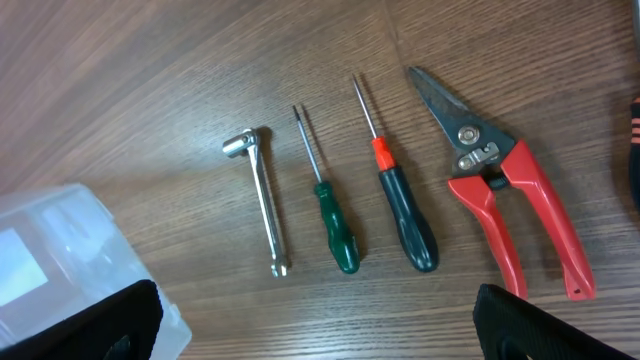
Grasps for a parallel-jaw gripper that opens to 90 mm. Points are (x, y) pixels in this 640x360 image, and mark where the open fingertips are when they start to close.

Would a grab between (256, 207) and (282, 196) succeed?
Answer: Yes

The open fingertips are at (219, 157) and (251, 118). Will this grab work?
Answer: No

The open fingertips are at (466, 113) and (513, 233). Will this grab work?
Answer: No

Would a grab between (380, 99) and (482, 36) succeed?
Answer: No

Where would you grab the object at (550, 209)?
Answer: [[437, 197], [550, 143]]

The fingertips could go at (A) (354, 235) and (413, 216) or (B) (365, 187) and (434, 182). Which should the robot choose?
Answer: B

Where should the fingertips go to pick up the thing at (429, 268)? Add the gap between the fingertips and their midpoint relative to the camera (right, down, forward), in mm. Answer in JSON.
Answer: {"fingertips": [[379, 209], [433, 192]], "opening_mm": 40, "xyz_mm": [63, 16, 232]}

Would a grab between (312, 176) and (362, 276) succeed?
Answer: Yes

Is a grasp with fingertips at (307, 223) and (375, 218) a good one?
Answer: Yes

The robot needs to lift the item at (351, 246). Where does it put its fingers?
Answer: [[318, 232], [361, 217]]

